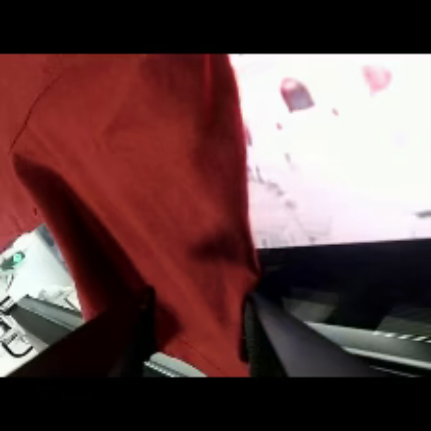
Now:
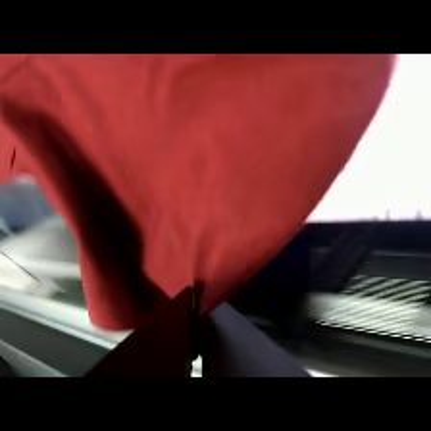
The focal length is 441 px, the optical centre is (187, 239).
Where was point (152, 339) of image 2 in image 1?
on the gripper
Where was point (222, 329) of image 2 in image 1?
on the gripper
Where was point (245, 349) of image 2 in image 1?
on the gripper
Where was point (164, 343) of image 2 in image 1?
on the gripper
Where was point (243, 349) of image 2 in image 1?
on the gripper
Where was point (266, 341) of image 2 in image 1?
on the gripper
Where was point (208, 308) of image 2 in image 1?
on the gripper
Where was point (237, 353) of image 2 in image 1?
on the gripper
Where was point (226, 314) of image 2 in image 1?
on the gripper
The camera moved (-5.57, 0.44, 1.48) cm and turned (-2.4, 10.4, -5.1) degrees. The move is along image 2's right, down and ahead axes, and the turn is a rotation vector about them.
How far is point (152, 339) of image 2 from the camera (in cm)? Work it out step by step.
Same point in image 1: it moves with the camera, so can't triangulate
Depth: about 11.6 cm
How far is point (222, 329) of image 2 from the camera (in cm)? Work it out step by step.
Same point in image 1: it moves with the camera, so can't triangulate
Depth: about 12.0 cm
